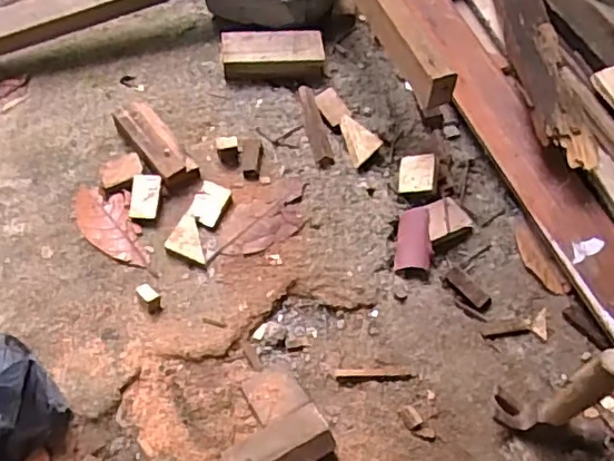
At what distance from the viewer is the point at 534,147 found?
0.897 m

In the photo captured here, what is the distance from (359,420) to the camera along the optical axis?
76.6cm

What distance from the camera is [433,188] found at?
0.909 meters

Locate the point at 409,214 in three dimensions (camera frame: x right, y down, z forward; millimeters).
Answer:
(140, -22, 895)

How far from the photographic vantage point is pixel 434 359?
0.792 m

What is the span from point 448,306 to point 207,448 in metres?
0.344

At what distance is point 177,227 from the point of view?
852 mm

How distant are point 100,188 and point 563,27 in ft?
2.347

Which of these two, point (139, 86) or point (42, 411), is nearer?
point (42, 411)

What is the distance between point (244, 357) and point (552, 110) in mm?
503

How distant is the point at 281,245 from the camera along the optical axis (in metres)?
0.864

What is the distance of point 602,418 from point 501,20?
59.0cm

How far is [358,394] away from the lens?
2.565 ft

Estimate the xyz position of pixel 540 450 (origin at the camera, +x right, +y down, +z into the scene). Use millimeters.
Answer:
(263, 249, 747)

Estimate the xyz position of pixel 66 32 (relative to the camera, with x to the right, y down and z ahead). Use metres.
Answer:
(-0.395, -0.324, 1.048)

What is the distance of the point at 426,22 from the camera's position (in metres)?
1.014

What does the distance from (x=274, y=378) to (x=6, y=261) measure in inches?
15.15

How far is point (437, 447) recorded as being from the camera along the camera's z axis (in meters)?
0.750

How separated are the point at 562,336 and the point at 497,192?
22.1 centimetres

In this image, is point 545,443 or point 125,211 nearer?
point 545,443

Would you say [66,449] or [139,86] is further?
[139,86]

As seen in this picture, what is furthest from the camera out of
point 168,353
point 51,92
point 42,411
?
point 51,92

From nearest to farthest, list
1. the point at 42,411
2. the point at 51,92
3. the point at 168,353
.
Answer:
1. the point at 42,411
2. the point at 168,353
3. the point at 51,92
